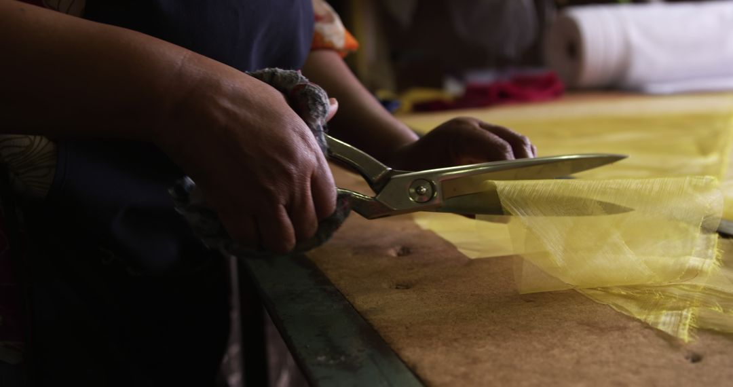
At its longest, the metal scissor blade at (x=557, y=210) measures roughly 0.127 metres.
